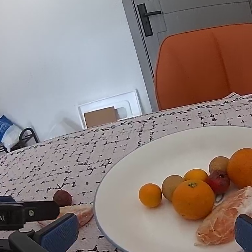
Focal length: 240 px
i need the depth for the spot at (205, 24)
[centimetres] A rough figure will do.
151 centimetres
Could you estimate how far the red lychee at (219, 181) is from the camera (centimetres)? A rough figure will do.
22 centimetres
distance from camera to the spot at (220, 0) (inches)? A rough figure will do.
56 inches
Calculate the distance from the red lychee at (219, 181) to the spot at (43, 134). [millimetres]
1958 millimetres
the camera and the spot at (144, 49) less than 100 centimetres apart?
no
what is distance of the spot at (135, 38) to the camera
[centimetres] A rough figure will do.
163 centimetres
